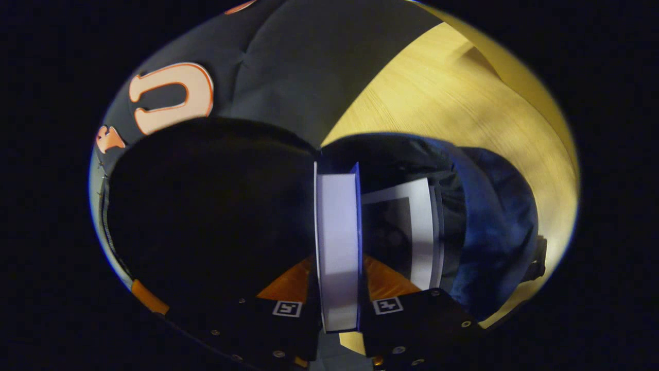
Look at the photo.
How far away does the surface at x=423, y=84 sit from the point where this was shot?
Its depth is about 21.9 centimeters.
How far apart, point to point, are the surface at x=317, y=119 and the surface at x=349, y=282?
I'd say 43.1 centimeters.
How far away does the surface at x=371, y=289 sit from the point where this was shot?
8.3 centimeters, roughly.
